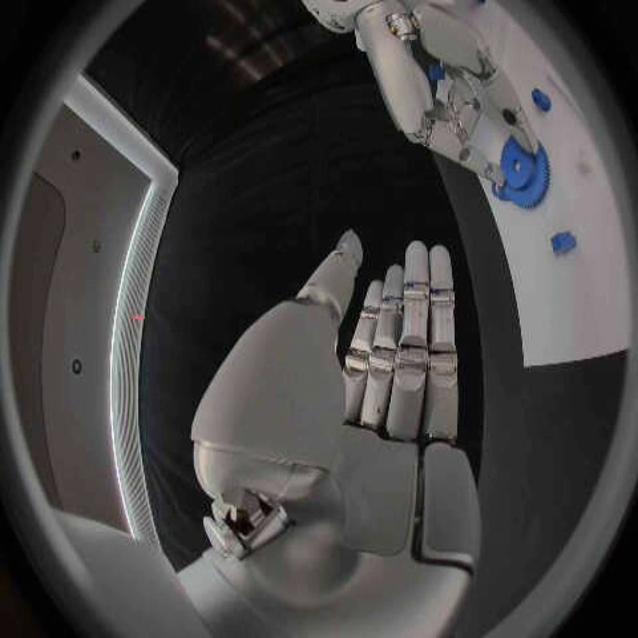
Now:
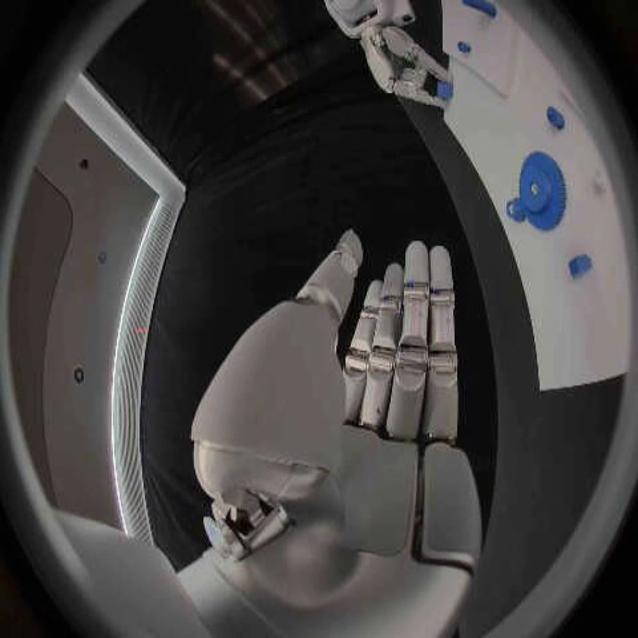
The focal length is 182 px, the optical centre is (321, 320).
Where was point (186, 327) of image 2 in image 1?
[182, 312]
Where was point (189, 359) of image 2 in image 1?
[186, 343]
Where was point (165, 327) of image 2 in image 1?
[161, 313]
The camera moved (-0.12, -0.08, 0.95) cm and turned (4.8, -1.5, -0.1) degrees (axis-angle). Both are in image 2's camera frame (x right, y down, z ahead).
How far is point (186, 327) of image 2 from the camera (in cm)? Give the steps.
Same point in image 1: (182, 312)
Lens distortion: too large to triangulate
Depth by eye ≈ 74.7 cm
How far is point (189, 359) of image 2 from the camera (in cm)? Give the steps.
Same point in image 1: (186, 343)
Lens distortion: too large to triangulate
Depth by eye ≈ 68.5 cm
